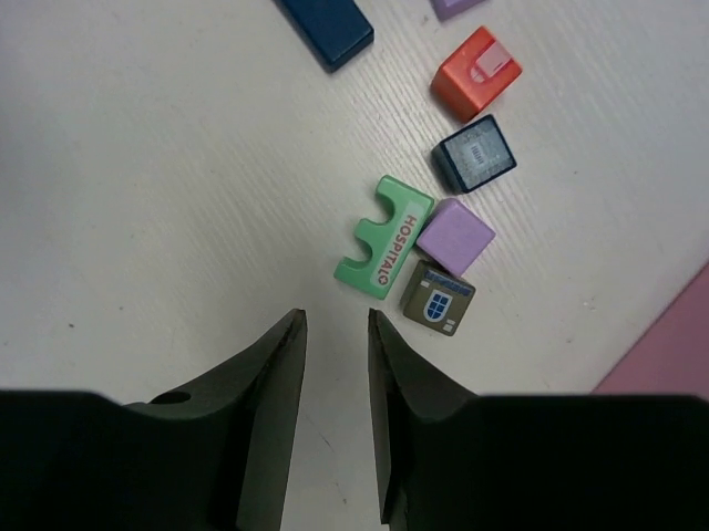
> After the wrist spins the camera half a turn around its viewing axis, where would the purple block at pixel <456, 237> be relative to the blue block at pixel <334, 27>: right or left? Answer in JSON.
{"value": "left"}
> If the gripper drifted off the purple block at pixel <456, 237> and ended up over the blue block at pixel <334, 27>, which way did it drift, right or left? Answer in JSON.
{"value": "left"}
